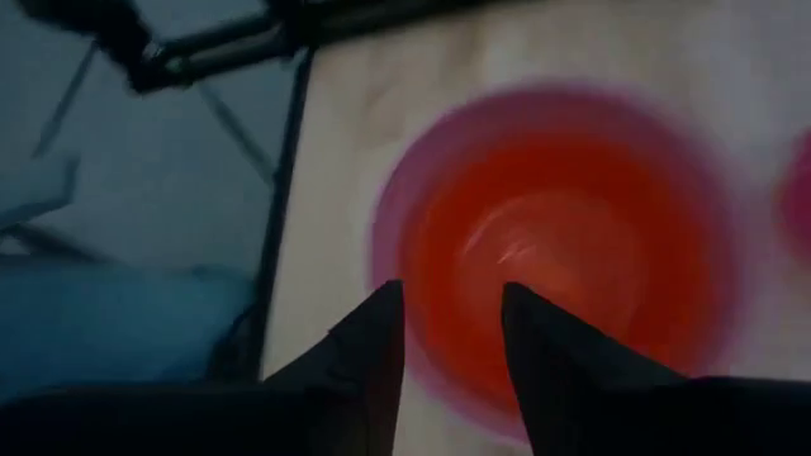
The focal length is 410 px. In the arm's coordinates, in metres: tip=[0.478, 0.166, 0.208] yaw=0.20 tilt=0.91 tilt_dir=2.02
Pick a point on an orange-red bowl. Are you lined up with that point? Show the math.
Orange-red bowl: pixel (556, 265)
Going straight down, the gripper lands at: (519, 398)
Offset right in the picture ≈ 0.035 m
Offset up in the picture ≈ 0.053 m
Picture right, in the arm's axes = (cos(yaw), sin(yaw)) = (cos(0.20), sin(0.20)) = (0.980, 0.199)
Picture up, in the arm's axes = (-sin(yaw), cos(yaw)) = (-0.199, 0.980)
Move = offset right × picture right + offset up × picture up = 0.035 × (0.980, 0.199) + 0.053 × (-0.199, 0.980) = (0.024, 0.059) m
Goal = tip + move = (0.478, 0.166) + (0.024, 0.059) = (0.502, 0.225) m
Length of the move = √(0.024² + 0.059²) = 0.064 m
Lined up (within 0.02 m)? 0.064 ≥ 0.02, so no
